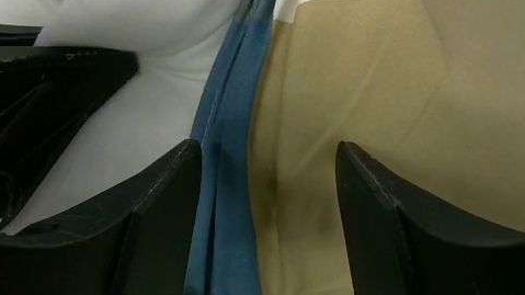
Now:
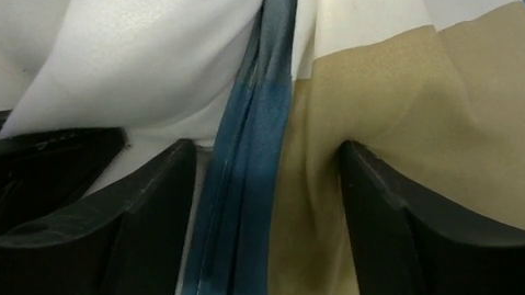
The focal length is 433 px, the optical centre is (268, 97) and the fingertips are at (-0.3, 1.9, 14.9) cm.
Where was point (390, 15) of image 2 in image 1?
out of view
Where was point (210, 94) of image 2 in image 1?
[210, 29]
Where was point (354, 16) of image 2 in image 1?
out of view
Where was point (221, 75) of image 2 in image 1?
[220, 12]
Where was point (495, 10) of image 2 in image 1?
out of view
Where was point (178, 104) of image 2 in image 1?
[181, 35]
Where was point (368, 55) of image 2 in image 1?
[345, 6]
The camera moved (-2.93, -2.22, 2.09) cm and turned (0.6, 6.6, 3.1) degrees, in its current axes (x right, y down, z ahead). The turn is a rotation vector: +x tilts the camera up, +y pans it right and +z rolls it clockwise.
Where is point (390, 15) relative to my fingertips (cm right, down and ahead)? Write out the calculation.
Match in image 1: out of view, so can't triangulate
Depth by eye ≈ 14.6 cm
Right of the camera = (x - centre x) × depth / focal length = (390 - 268) × 14.6 / 433 = 4.1 cm
Down from the camera = (y - centre y) × depth / focal length = (15 - 97) × 14.6 / 433 = -2.8 cm
From the fingertips = (right, down, depth) - fingertips = (4.1, -2.8, 14.6) - (-0.3, 1.9, 14.9) = (4.4, -4.7, -0.3) cm
If I closed now, would that point be between the fingertips? no
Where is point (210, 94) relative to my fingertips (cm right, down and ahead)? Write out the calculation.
Match in image 1: (210, 29)
Lens distortion: small
Corrected for the turn = (210, 29) rotated by (-0.6, -6.6, -3.1) degrees = (155, 37)
Disparity in y = 37 - 94 = -57 px
Pixels from centre = 37 - 97 = -60 px
Depth = (focal length × move down - pixels from centre × move ahead) / disparity = (433 × (-2.22) - (-60) × 2.09) / (-57) = (-961.26 - (-125.4)) / (-57) = -835.86 / (-57) = 14.7 cm
Right of the camera = (x - centre x) × depth / focal length = (210 - 268) × 14.7 / 433 = -2.0 cm
Down from the camera = (y - centre y) × depth / focal length = (94 - 97) × 14.7 / 433 = -0.1 cm
From the fingertips = (right, down, depth) - fingertips = (-2.0, -0.1, 14.7) - (-0.3, 1.9, 14.9) = (-1.7, -2.0, -0.2) cm
If I closed now, would that point be between the fingertips? maybe
